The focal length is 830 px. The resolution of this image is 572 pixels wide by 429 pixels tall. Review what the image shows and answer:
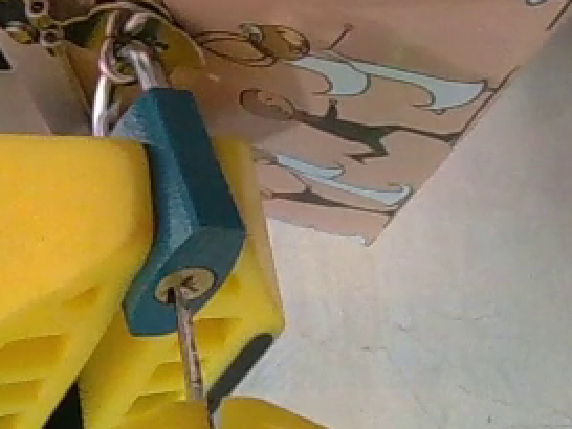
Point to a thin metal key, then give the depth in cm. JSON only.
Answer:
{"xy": [189, 354], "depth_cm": 11.2}

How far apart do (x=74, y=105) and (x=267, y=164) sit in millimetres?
42

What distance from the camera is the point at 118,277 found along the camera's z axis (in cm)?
10.3

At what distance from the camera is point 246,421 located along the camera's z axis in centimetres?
8.6

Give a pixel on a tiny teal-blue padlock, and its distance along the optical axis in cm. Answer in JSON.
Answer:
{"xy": [185, 206], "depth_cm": 9.9}

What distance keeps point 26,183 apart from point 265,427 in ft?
0.14

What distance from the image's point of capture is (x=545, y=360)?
244 millimetres

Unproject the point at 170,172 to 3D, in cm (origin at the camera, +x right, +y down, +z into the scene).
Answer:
(-1.4, -0.5, 10.2)

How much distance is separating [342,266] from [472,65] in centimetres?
31.0

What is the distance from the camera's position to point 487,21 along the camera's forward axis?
0.330 feet

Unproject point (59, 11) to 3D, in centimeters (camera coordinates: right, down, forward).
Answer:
(-3.4, -3.0, 11.8)

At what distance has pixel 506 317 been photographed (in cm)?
26.5

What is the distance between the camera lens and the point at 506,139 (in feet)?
0.86

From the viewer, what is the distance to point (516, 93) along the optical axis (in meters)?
0.26

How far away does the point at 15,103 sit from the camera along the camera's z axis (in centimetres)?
17.5

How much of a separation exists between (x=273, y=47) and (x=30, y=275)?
4.7cm

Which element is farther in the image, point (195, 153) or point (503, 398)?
point (503, 398)

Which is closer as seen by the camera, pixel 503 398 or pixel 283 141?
pixel 283 141

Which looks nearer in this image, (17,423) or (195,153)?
(195,153)
